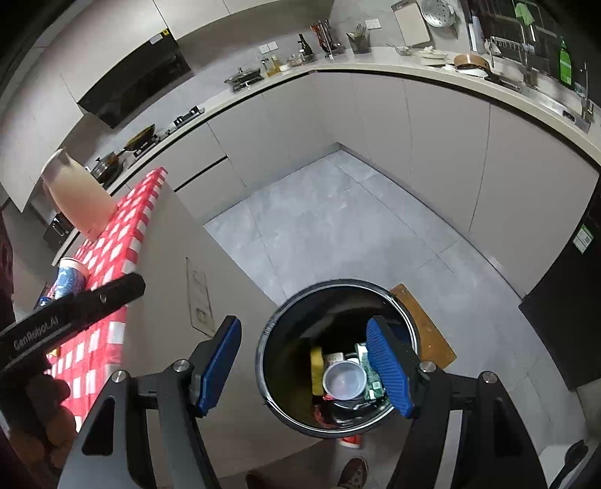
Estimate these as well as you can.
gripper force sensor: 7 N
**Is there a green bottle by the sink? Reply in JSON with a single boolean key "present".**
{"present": true}

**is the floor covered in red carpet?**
No, grey tiles

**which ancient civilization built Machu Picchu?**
Machu Picchu was built by the Inca.

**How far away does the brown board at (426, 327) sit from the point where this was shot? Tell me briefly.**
Around 48.9 centimeters.

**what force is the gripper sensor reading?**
7 N

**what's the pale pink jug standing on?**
The red and white checkered cloth

